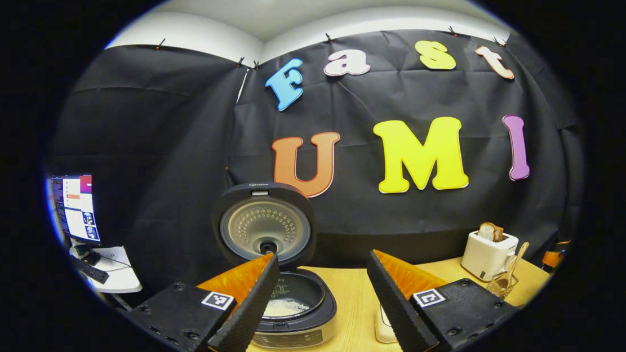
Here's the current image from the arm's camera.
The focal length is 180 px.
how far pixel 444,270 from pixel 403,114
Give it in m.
Around 0.652 m, point to point.
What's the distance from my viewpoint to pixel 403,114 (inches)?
About 21.5 in from the camera.
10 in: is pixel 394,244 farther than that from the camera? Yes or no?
yes
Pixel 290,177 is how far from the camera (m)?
It's 0.750 m away.
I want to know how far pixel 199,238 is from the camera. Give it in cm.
69.5 cm.
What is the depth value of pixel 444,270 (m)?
Pixel 444,270 sits about 0.409 m away.
